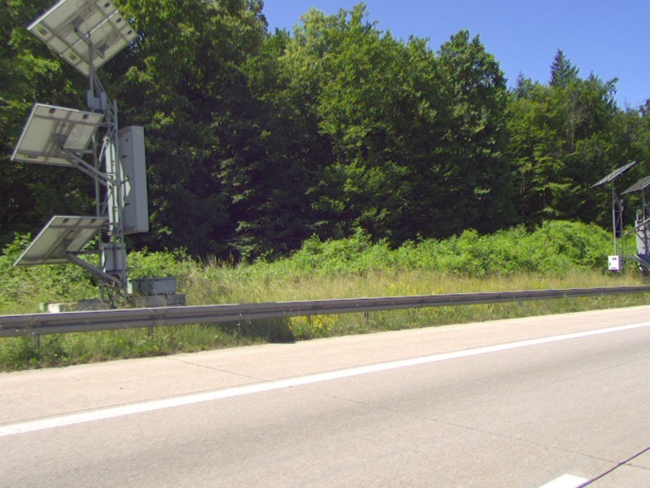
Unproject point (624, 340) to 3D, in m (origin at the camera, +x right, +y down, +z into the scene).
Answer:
(6.04, 1.89, 12.84)

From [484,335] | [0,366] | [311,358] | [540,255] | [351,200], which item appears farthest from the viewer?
[351,200]

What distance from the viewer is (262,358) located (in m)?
9.41

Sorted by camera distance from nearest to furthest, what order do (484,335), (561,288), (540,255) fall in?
(484,335) → (561,288) → (540,255)

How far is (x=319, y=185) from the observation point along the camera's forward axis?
131ft

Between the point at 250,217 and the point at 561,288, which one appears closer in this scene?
the point at 561,288

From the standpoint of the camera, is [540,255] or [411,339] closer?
[411,339]

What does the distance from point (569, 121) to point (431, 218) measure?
3924 cm

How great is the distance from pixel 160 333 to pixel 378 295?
23.7 feet

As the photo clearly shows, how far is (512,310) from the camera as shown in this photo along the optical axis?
61.2 feet

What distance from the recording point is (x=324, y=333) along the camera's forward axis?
41.1 feet

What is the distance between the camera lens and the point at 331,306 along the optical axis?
13.3 m

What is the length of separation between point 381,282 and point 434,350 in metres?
7.97

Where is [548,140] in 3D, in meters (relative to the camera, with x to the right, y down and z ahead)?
(23.88, -10.74, 67.92)

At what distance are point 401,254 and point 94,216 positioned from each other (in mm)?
13867

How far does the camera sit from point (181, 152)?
3071cm

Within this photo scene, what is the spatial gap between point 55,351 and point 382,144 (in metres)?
43.1

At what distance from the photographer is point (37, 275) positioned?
13.8 meters

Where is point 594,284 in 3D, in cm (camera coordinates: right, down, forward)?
(1100, 163, 2589)

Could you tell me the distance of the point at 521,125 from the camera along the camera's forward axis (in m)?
70.3

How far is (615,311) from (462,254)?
6691 millimetres

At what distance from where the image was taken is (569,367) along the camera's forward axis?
9026 millimetres

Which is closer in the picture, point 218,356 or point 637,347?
point 218,356
